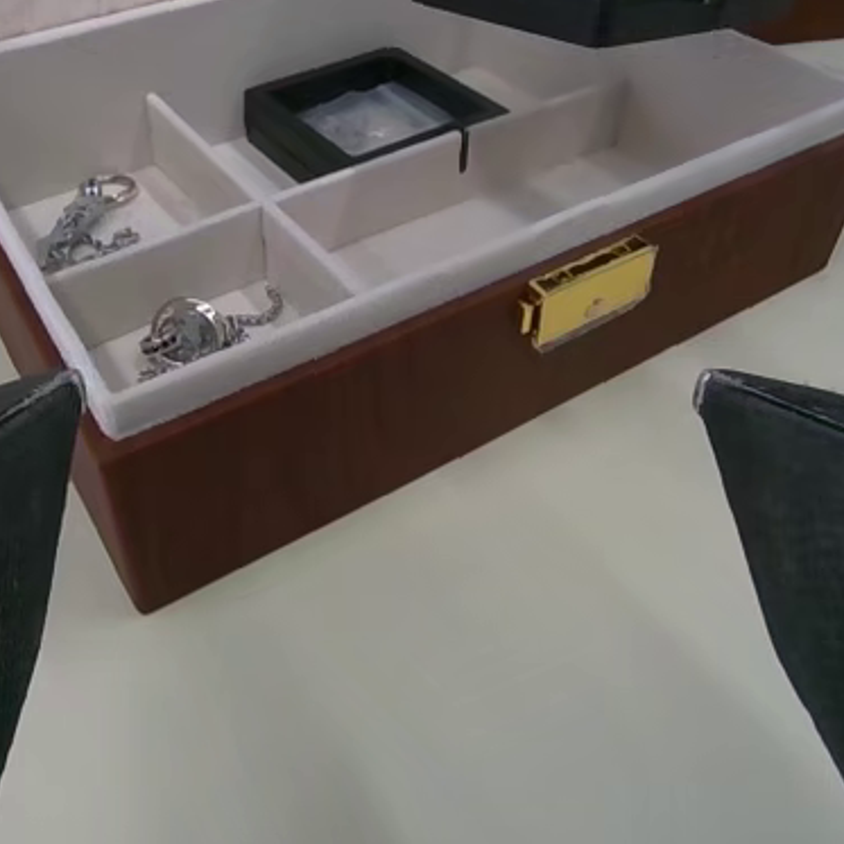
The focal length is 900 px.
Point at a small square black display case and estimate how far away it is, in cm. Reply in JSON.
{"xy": [281, 134], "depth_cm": 30.8}
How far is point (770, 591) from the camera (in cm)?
8.6
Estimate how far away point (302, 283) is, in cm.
24.1
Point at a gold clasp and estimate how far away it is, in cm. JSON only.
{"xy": [593, 290], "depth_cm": 19.9}
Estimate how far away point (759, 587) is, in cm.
8.9
